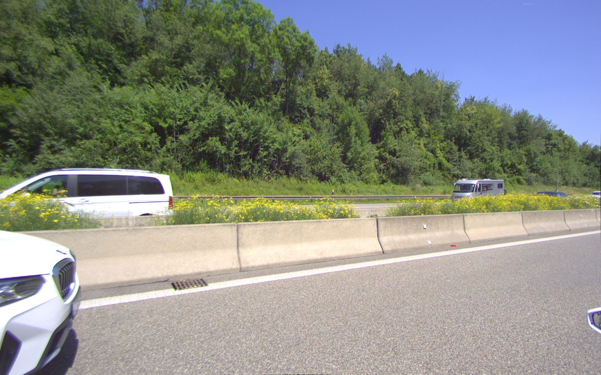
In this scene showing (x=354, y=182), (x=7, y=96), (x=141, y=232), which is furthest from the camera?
(x=354, y=182)

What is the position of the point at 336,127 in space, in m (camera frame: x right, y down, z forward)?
(5.07, -9.01, 46.16)

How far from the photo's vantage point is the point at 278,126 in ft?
135

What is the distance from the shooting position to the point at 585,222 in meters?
13.9

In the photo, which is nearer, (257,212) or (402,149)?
(257,212)

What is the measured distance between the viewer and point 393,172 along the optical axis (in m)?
45.2

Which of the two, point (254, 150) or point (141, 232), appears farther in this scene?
point (254, 150)

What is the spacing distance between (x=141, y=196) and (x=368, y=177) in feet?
119

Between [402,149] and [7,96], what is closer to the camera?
[7,96]

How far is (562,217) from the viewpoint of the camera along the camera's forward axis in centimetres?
1295

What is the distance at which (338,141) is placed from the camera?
44626 millimetres

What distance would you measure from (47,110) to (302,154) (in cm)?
2454

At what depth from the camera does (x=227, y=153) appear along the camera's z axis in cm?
3504

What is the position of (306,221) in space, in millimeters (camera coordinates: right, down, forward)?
(72, 643, 6479)

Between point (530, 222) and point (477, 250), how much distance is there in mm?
5614

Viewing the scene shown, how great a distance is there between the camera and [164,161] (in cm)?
3087

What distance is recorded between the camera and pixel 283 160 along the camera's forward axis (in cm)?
3884

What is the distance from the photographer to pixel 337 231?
6866 millimetres

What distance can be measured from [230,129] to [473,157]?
45054 millimetres

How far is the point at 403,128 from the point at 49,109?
49350 millimetres

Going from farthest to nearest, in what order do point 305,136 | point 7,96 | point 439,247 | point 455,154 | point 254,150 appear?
point 455,154, point 305,136, point 254,150, point 7,96, point 439,247

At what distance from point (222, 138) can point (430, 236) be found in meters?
28.2

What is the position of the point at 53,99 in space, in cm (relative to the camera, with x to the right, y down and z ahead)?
(-2004, -697, 2478)
